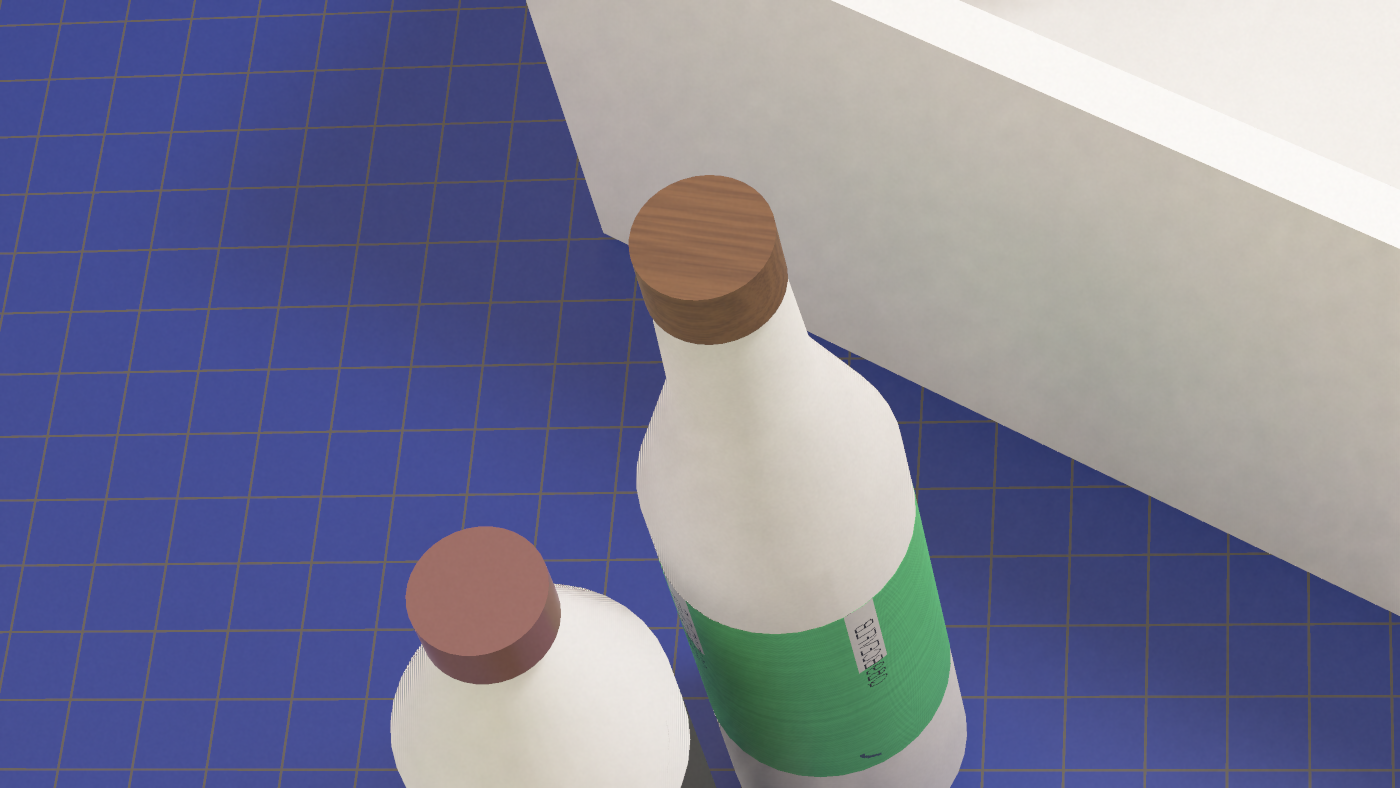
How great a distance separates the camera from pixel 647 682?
0.805 metres

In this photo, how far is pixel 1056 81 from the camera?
83.2cm

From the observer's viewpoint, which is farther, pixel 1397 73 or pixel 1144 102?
pixel 1397 73

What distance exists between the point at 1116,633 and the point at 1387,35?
0.639ft

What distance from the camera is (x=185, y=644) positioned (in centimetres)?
99.2

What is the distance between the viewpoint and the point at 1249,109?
1021 mm

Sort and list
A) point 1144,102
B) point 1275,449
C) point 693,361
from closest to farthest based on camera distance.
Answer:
1. point 693,361
2. point 1144,102
3. point 1275,449

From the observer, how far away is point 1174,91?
1.028m

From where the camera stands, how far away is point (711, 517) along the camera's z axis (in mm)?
806

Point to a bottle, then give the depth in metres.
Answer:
[785,516], 0.803 metres

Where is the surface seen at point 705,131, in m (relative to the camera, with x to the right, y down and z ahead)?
(0.001, -0.066, 0.948)

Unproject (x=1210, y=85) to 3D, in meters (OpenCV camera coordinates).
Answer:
(0.140, -0.085, 1.027)

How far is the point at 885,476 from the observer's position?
817mm

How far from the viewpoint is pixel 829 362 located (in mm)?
805

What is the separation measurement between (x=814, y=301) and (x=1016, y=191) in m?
0.127

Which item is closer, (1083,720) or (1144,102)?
(1144,102)

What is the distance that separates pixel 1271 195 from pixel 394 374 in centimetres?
30.2

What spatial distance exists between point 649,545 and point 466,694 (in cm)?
20.8
